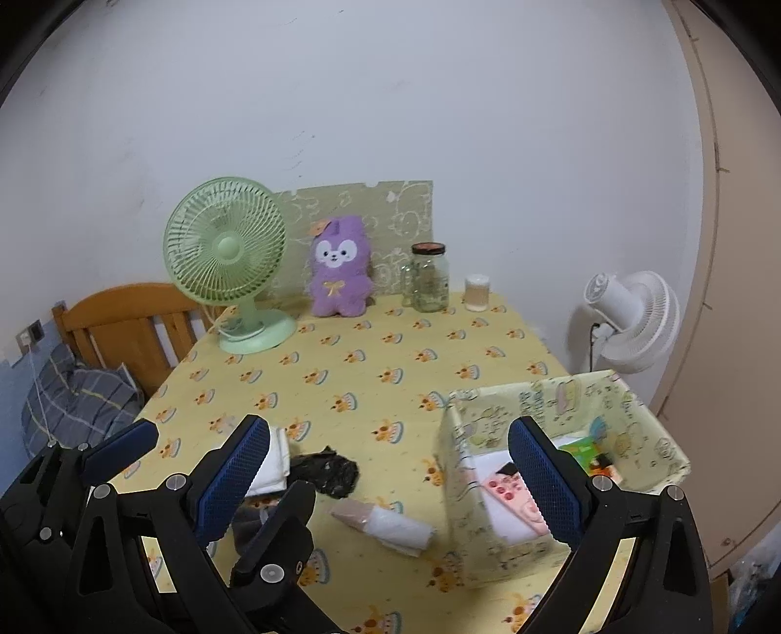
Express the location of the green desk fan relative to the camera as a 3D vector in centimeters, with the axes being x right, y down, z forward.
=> (-25.0, -14.2, 39.4)
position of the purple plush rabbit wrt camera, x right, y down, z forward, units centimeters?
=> (-10.0, -9.8, 62.0)
